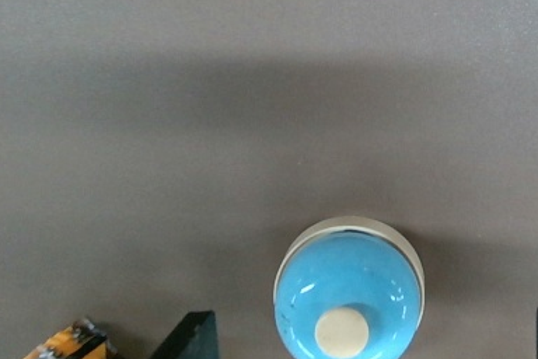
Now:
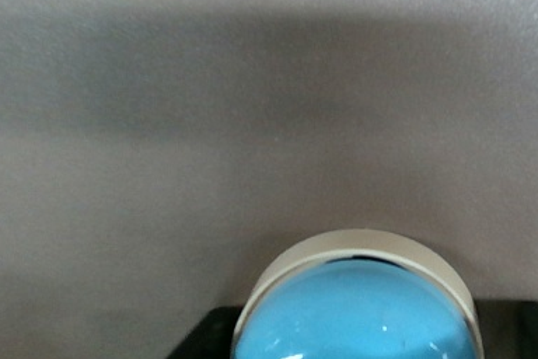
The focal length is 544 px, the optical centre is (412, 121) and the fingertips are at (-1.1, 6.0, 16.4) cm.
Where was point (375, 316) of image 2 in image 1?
[357, 261]
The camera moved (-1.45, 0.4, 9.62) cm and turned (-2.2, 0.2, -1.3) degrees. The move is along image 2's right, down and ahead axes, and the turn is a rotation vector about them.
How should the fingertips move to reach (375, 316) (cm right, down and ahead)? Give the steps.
In image 1: (357, 261)
Lens distortion: small
Without the rotation = (357, 261) rotated by (2.2, -0.2, 1.3) degrees = (353, 238)
Parallax in y = 238 - 316 = -78 px
Pixels from centre = 238 - 121 = 117 px
Depth = (focal length · move down - pixels from centre · move ahead) / parallax = (544 · 0.4 - 117 · 9.62) / (-78) = (217.6 - 1125.54) / (-78) = -907.94 / (-78) = 11.6 cm
Right of the camera = (x - centre x) · depth / focal length = (375 - 412) · 11.6 / 544 = -0.8 cm
Down from the camera = (y - centre y) · depth / focal length = (316 - 121) · 11.6 / 544 = 4.2 cm
Offset = (right, down, depth) - fingertips = (-0.8, 4.2, 11.6) - (-1.1, 6.0, 16.4) = (0.3, -1.8, -4.8) cm
Would closing now pinch that exact spot? no
